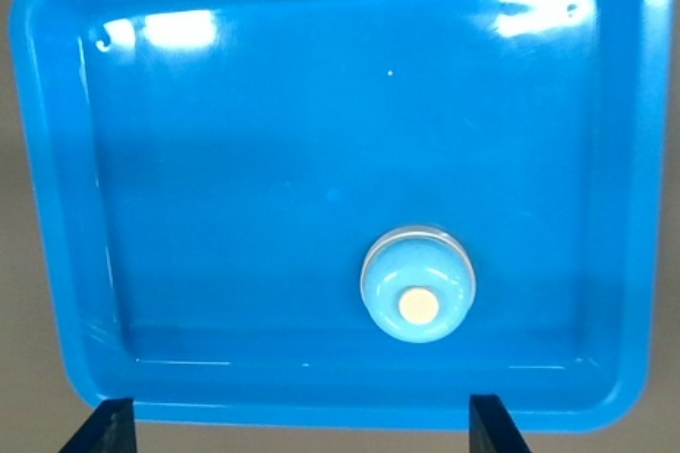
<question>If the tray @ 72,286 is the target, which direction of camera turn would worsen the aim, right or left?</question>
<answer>Right</answer>
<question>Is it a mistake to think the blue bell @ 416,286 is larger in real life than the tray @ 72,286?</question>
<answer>Yes</answer>
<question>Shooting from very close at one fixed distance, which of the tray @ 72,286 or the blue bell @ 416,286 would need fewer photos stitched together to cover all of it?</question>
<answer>The blue bell</answer>
